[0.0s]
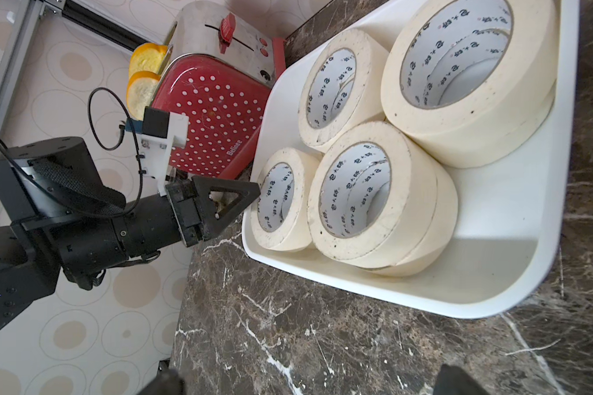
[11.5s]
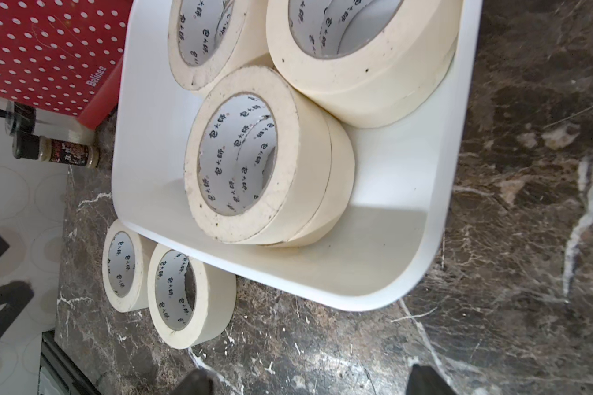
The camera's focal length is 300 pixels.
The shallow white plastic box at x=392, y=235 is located 14.1 centimetres from the end effector's fingertips.
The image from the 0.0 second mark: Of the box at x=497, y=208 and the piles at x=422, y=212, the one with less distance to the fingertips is the piles.
